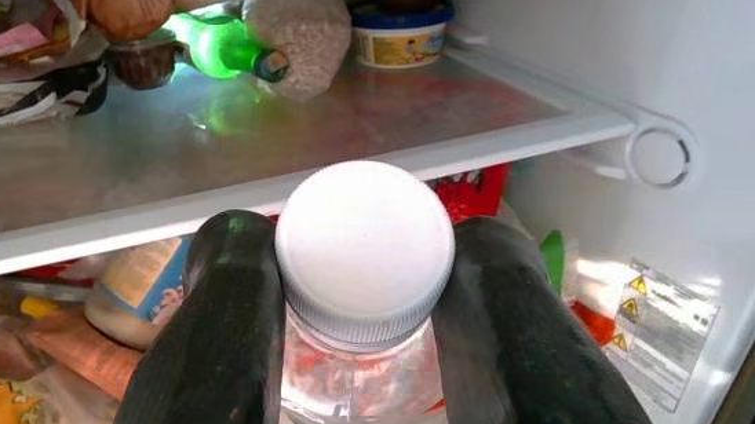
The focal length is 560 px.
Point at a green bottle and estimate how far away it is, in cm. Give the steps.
Position in the image: (221, 44)
Opposite edges: (205, 73), (244, 25)
Size in the image = √((244 - 205)² + (73 - 25)²) = 62 px
Physical size ≈ 6.3 cm
Distance from the camera = focal length · physical size / size in the image = 560 · 6.3 / 62 = 56.9 cm
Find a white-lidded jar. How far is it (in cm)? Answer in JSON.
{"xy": [364, 241], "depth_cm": 9.0}
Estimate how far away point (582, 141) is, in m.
0.402
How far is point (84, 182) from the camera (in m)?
0.384
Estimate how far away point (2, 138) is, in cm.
46.6
